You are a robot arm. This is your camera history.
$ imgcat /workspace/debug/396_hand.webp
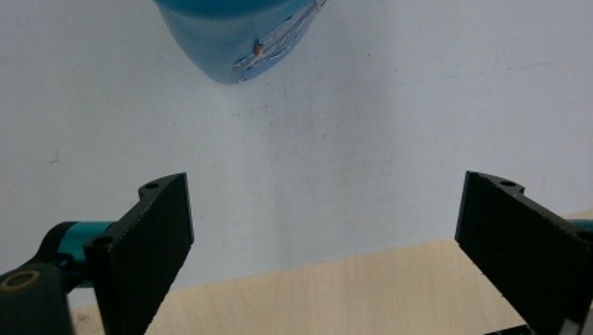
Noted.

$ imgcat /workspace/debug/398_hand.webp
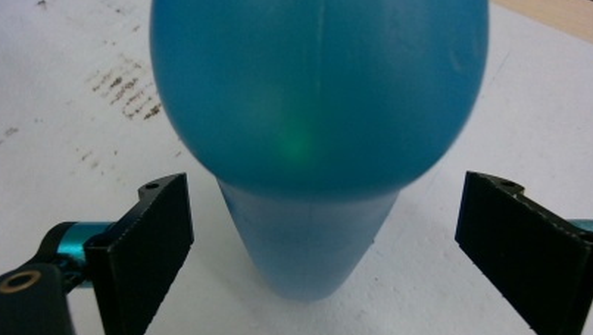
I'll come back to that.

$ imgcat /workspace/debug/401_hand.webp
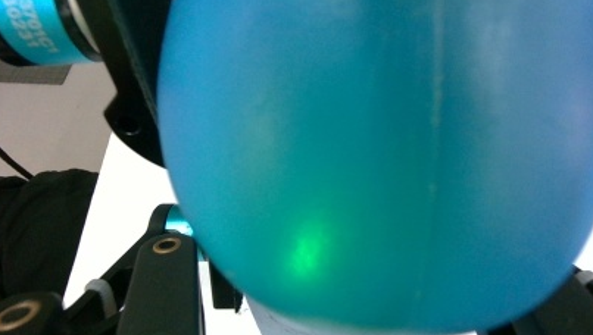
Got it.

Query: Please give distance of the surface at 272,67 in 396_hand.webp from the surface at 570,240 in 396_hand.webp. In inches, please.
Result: Straight-line distance, the surface at 272,67 in 396_hand.webp to the surface at 570,240 in 396_hand.webp: 7.2 inches.
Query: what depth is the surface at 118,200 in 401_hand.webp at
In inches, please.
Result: The picture puts the surface at 118,200 in 401_hand.webp at a depth of 9.9 inches.
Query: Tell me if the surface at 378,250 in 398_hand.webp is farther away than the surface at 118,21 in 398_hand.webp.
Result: no
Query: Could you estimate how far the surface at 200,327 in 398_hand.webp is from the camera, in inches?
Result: Looking through the camera, the surface at 200,327 in 398_hand.webp is about 6.7 inches away.
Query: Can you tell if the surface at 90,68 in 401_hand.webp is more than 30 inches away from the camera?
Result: yes
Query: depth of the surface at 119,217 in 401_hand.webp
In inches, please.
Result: The camera sees the surface at 119,217 in 401_hand.webp at a depth of 9.6 inches.
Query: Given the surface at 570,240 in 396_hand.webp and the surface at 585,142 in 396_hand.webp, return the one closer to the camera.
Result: Comparing the surface at 570,240 in 396_hand.webp and the surface at 585,142 in 396_hand.webp, the smaller distance from the camera belongs to the surface at 570,240 in 396_hand.webp.
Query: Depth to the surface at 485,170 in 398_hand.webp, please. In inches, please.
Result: By my estimate, the surface at 485,170 in 398_hand.webp is 8.5 inches from the camera.
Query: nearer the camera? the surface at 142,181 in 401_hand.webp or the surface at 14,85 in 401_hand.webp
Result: Of the surface at 142,181 in 401_hand.webp and the surface at 14,85 in 401_hand.webp, the shallower in depth is the surface at 142,181 in 401_hand.webp.
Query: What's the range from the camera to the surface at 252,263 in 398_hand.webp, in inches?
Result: Along the camera's viewing axis, the surface at 252,263 in 398_hand.webp is 7.3 inches out.
